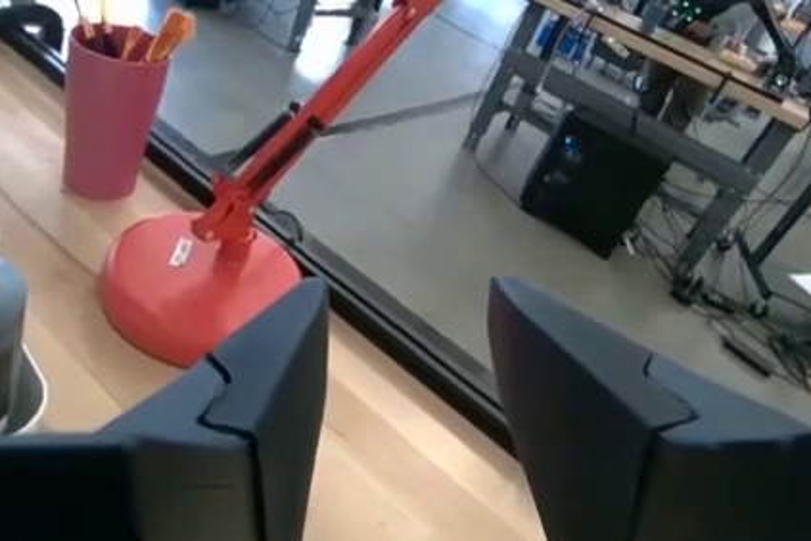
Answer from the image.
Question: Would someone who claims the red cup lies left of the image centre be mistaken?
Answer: no

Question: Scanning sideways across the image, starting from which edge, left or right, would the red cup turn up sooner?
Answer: left

